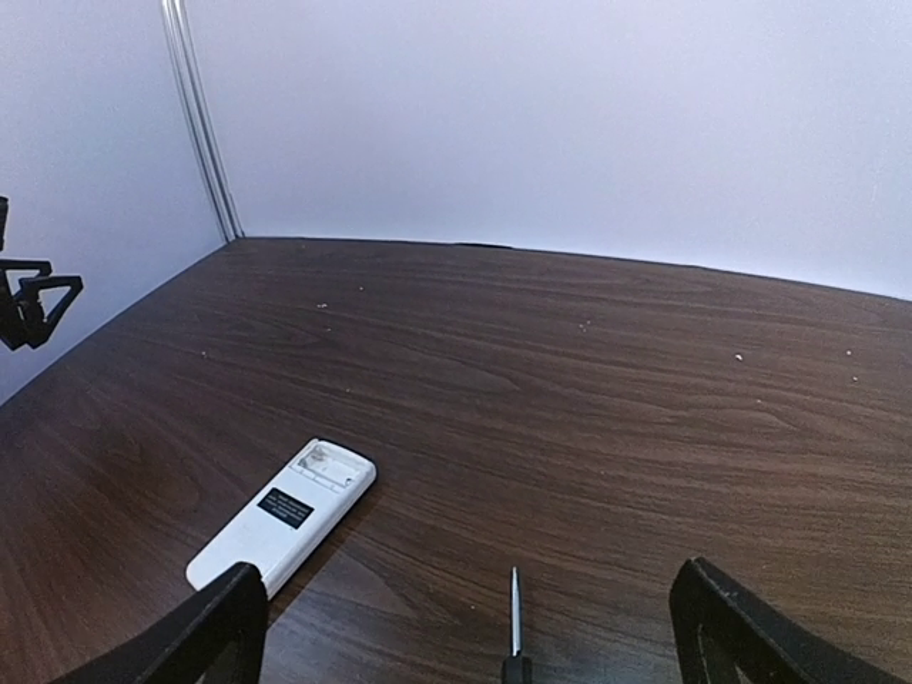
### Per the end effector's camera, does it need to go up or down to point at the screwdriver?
down

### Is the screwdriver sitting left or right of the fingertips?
right

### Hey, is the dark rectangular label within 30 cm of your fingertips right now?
yes

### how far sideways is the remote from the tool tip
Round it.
left by 11 cm

